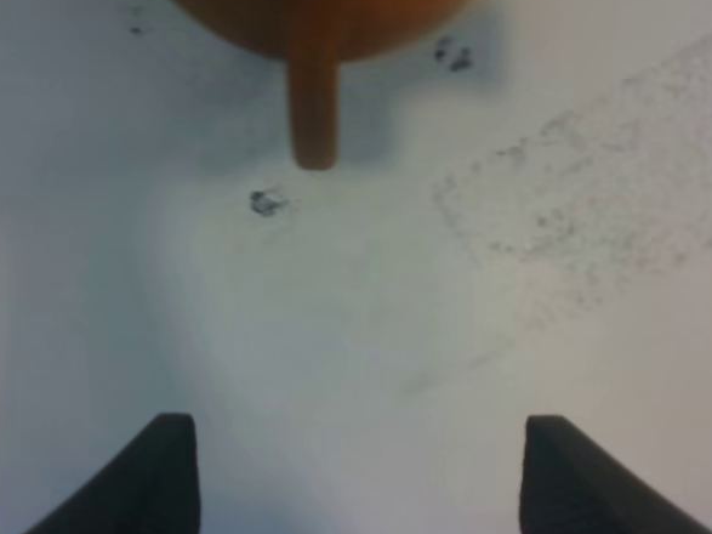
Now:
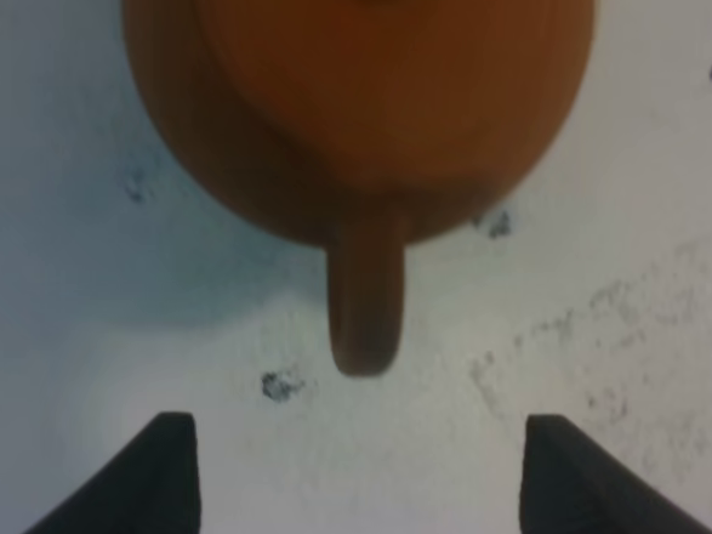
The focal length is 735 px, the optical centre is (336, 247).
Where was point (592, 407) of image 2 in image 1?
[542, 226]
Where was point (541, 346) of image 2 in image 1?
[497, 171]
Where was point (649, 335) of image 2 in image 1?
[596, 161]
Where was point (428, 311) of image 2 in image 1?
[396, 139]
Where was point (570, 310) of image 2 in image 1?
[524, 138]
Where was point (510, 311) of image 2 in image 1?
[469, 139]
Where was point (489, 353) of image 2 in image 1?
[449, 177]
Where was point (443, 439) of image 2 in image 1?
[408, 253]
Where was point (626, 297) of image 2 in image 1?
[576, 127]
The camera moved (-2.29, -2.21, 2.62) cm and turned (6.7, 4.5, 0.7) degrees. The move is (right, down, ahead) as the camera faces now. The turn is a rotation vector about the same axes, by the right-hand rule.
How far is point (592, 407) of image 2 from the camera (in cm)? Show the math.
In image 1: (542, 226)
Lens distortion: small
With the camera's turn undone = (542, 226) rotated by (-6.7, -4.5, -0.7) degrees = (482, 310)
Disparity in x = 482 - 592 = -110 px
Pixels from centre = 482 - 336 = 146 px
Depth = (focal length * move right - pixels from centre * move ahead) / disparity = (735 * (-2.29) - 146 * 2.62) / (-110) = (-1683.15 - 382.52) / (-110) = -2065.67 / (-110) = 18.8 cm
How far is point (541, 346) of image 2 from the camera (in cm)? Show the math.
In image 1: (497, 171)
Lens distortion: small
With the camera's turn undone = (497, 171) rotated by (-6.7, -4.5, -0.7) degrees = (436, 256)
Disparity in x = 436 - 541 = -105 px
Pixels from centre = 436 - 336 = 100 px
Depth = (focal length * move right - pixels from centre * move ahead) / disparity = (735 * (-2.29) - 100 * 2.62) / (-105) = (-1683.15 - 262) / (-105) = -1945.15 / (-105) = 18.5 cm
